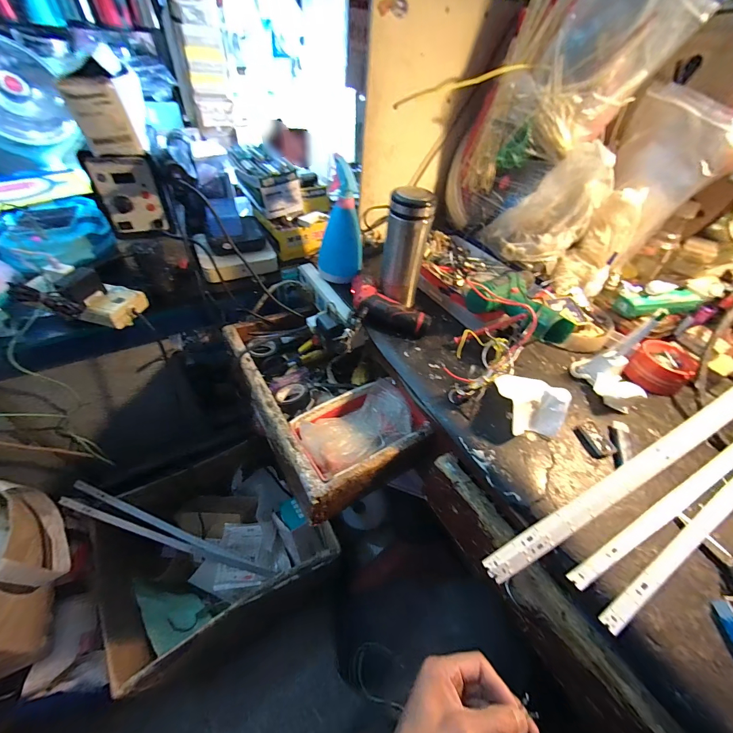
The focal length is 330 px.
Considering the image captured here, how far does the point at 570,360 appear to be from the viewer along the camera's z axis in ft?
1.863

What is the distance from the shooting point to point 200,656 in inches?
33.34

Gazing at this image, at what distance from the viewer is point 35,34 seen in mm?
1685

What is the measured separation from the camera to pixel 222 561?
0.788m

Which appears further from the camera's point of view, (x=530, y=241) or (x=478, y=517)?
(x=530, y=241)

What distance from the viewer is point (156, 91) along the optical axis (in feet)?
6.357

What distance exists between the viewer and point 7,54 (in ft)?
4.862

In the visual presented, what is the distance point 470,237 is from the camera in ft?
2.522

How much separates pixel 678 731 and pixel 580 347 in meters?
0.475

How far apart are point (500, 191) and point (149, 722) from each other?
1475 millimetres

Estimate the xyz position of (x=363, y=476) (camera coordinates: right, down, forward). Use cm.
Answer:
(-0.4, 15.8, 47.1)

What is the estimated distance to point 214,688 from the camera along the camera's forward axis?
83.6cm

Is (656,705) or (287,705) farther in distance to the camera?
(287,705)

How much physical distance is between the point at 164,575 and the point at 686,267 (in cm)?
133.0

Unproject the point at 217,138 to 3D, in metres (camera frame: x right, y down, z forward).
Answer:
(-0.995, -1.522, 2.204)

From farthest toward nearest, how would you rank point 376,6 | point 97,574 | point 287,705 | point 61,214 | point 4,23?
point 4,23, point 287,705, point 97,574, point 61,214, point 376,6

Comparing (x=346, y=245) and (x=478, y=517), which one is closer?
(x=478, y=517)

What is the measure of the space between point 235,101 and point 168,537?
245.0 cm

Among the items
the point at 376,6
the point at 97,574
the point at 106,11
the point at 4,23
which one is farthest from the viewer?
the point at 106,11

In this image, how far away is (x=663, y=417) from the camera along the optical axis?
1.651 ft

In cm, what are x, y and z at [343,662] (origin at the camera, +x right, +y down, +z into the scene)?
(-6.2, 79.2, 88.1)

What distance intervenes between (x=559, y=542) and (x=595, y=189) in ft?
1.864

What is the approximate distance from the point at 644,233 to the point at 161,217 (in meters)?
0.893
